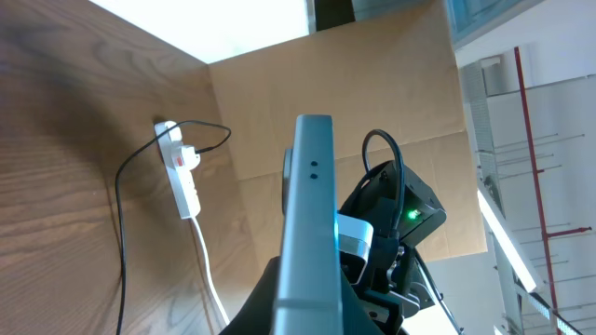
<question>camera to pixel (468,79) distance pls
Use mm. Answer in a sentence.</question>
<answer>Measured from the camera, pixel (468,79) is 3513 millimeters away.</answer>
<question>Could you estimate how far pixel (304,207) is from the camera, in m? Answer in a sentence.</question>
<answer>The depth of pixel (304,207) is 0.084 meters.</answer>
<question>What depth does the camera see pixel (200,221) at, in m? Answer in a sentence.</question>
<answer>Pixel (200,221) appears at a camera distance of 0.732 meters.</answer>
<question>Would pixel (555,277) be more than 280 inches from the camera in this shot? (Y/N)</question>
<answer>N</answer>
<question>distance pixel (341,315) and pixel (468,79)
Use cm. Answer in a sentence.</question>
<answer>The estimated distance from pixel (468,79) to pixel (341,315) is 411.2 centimeters.</answer>
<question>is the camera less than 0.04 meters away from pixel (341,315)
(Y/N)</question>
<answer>N</answer>
